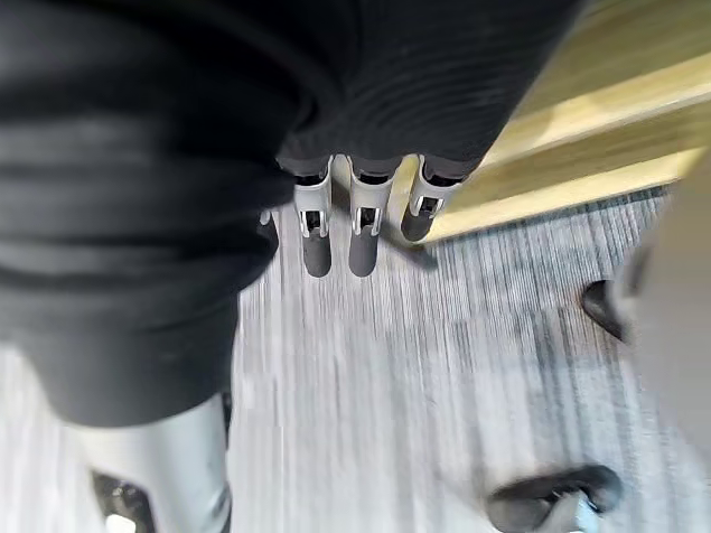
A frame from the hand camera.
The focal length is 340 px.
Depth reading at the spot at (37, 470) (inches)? about 48.2 inches
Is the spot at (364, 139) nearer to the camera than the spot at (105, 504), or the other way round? the spot at (105, 504)
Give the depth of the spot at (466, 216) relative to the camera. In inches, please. about 20.0 inches
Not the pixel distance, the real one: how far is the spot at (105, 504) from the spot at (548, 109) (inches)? about 14.3 inches
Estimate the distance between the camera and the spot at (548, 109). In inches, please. about 11.7 inches
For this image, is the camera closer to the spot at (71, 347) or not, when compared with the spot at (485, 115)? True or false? true
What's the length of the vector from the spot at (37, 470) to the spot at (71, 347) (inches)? about 73.3 inches
